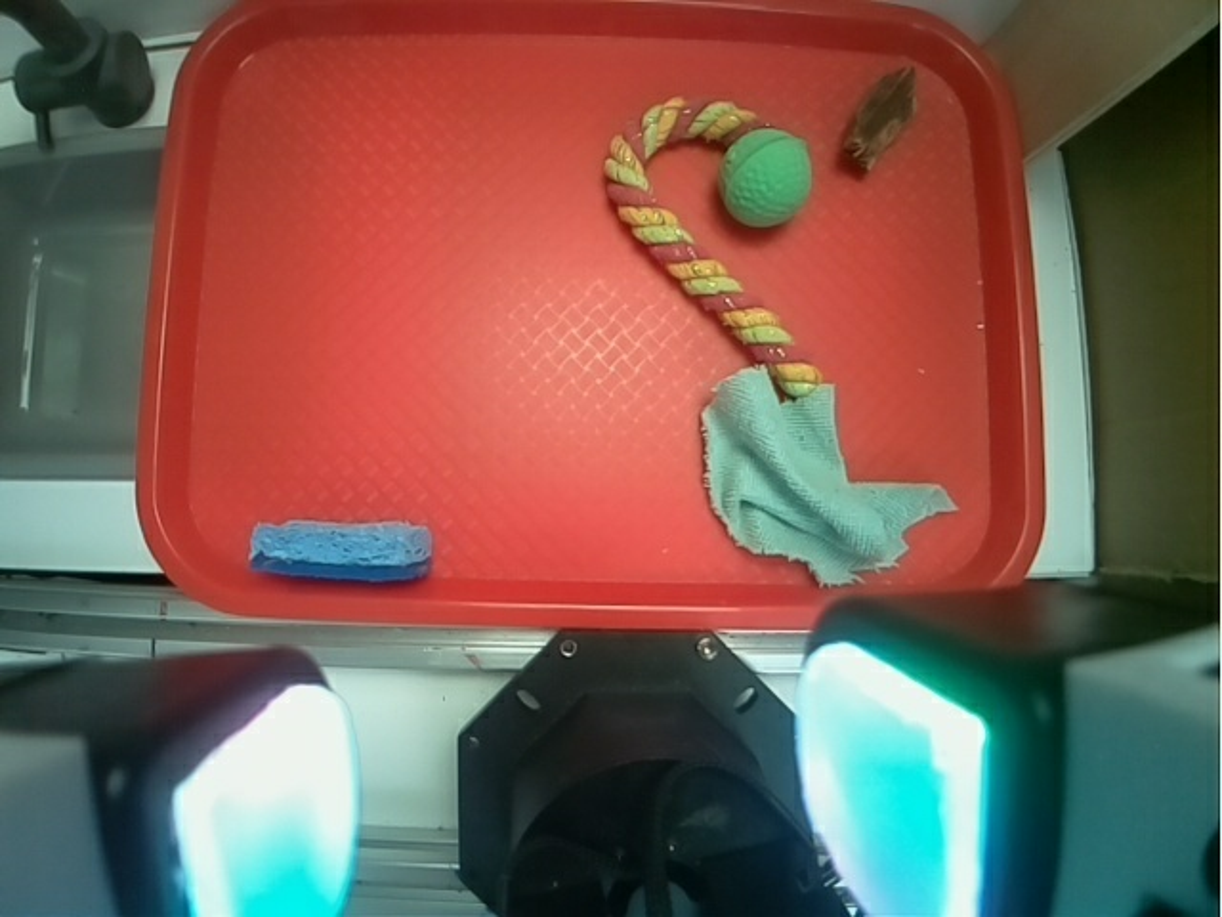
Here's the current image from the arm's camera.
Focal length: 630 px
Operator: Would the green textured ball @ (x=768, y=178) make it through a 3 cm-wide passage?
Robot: No.
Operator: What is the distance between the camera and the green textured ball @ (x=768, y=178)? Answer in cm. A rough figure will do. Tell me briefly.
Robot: Roughly 27 cm.
